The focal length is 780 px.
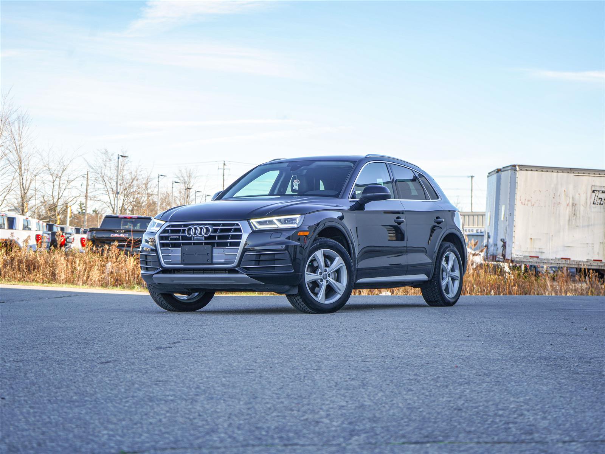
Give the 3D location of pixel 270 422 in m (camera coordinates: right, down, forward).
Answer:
(-0.14, 0.83, 3.34)

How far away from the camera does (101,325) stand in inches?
273

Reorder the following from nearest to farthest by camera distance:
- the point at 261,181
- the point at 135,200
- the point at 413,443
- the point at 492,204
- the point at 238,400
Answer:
the point at 413,443 < the point at 238,400 < the point at 261,181 < the point at 492,204 < the point at 135,200

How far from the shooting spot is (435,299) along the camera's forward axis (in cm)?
1020

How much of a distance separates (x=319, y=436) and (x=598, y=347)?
11.7 ft

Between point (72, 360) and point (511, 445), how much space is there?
2958 millimetres

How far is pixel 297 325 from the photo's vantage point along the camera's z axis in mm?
7039

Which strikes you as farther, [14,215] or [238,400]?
[14,215]

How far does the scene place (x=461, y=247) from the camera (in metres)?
10.9

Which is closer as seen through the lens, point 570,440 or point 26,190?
point 570,440

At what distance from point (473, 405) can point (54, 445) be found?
1.90 meters

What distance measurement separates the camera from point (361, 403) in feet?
12.2

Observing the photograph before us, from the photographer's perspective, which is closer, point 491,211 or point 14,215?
point 491,211

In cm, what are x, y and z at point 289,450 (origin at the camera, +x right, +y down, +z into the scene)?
(-5, 83, 294)

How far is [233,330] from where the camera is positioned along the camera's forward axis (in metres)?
6.55

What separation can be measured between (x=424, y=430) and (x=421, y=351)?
225 centimetres

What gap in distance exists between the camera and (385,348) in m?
5.55

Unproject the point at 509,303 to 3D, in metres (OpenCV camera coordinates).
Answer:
(2.96, 1.10, 11.20)

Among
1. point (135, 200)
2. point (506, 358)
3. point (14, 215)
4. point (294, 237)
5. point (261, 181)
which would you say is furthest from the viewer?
point (135, 200)

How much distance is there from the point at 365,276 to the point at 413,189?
5.84 ft

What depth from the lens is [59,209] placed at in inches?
2004

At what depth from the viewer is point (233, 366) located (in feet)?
15.5

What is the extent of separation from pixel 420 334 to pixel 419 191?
160 inches
